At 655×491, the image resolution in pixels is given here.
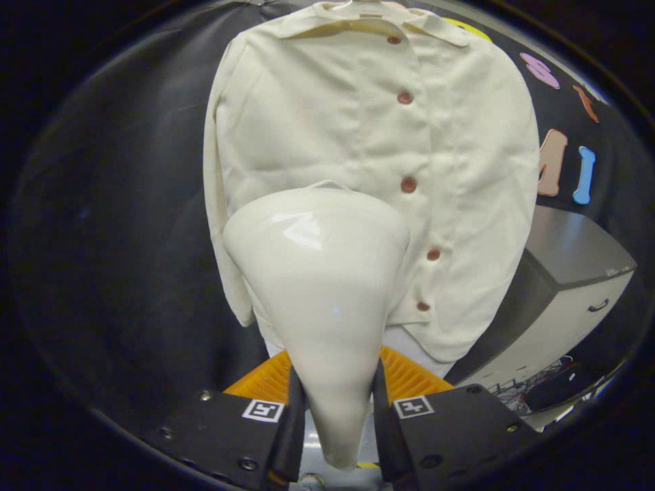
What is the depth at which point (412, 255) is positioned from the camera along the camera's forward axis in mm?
213

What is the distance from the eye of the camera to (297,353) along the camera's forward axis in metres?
0.10

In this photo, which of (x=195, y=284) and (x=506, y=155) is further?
(x=195, y=284)

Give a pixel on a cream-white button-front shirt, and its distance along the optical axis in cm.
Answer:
(336, 136), 17.7 cm

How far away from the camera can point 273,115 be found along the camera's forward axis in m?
0.17

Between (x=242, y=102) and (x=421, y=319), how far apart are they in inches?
13.66

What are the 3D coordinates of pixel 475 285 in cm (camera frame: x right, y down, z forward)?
(17.6, 5.4, 21.4)

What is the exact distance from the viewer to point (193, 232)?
36.1cm

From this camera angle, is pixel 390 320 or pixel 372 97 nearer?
pixel 372 97

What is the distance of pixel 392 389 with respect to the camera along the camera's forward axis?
0.272 feet

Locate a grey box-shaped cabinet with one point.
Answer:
(571, 293)

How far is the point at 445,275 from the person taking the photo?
0.22 m

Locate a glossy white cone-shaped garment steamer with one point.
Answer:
[318,286]

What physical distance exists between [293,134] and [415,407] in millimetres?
236

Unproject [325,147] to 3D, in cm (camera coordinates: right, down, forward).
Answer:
(-0.4, -10.2, 18.2)

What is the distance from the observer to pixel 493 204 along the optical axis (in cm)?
17.6

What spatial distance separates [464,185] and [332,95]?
16.0 centimetres

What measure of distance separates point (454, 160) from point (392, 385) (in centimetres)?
21.2

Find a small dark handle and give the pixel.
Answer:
(599, 307)

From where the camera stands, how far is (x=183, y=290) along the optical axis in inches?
13.58

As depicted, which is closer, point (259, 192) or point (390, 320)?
point (259, 192)
